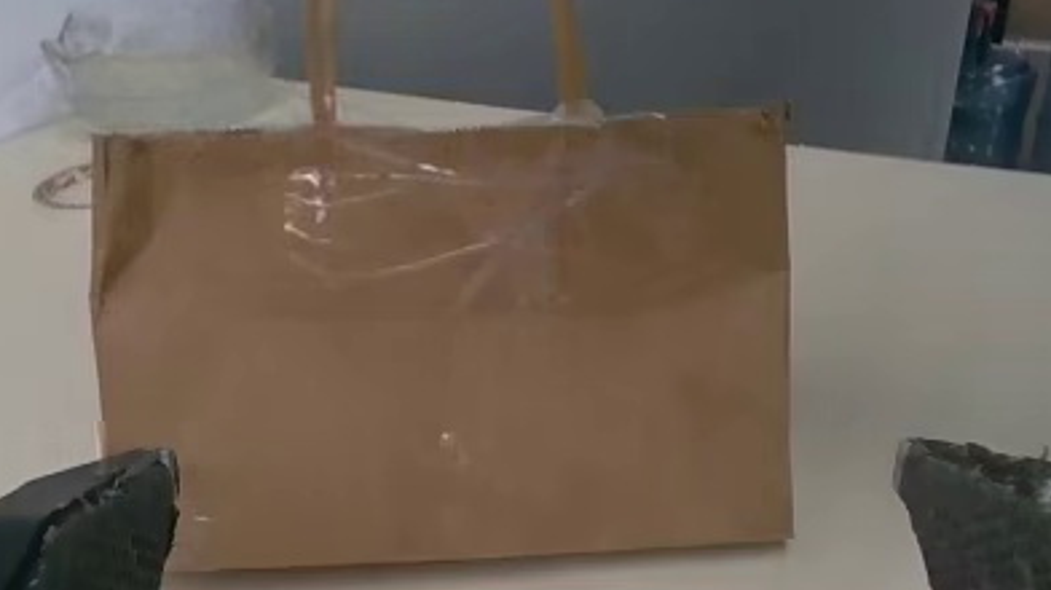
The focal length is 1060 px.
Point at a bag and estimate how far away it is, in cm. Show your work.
Position in the image: (470, 344)
Edges: (95, 232), (784, 210)
Size in pixels = √((784 − 95)² + (232 − 210)²) = 689 px
Real size ≈ 19.0 cm
Depth = focal length × real size ÷ size in pixels = 1060 × 19.0 ÷ 689 = 29.2 cm
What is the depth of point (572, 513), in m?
0.31
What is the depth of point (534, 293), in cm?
30.0
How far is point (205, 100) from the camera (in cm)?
70.5
